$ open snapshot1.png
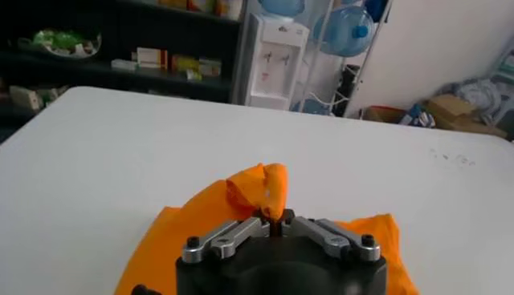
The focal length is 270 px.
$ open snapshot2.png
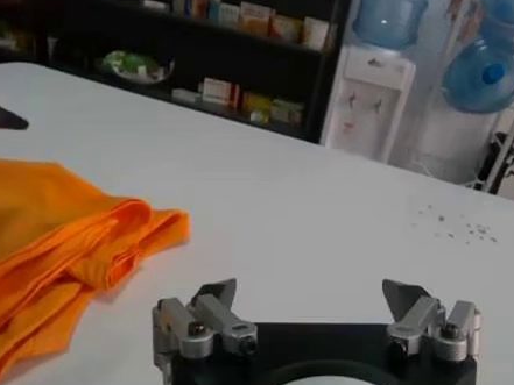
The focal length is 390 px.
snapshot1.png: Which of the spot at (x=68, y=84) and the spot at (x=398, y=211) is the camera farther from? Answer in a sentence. I think the spot at (x=68, y=84).
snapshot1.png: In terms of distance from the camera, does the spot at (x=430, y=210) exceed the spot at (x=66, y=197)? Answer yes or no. yes
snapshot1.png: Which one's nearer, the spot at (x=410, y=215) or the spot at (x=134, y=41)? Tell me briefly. Going with the spot at (x=410, y=215).
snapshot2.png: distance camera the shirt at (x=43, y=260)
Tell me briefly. Roughly 11.7 in.
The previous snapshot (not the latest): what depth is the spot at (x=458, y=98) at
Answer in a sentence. The depth is 82.8 in.
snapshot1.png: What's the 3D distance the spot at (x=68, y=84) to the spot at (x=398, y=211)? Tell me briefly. 80.1 in or so.
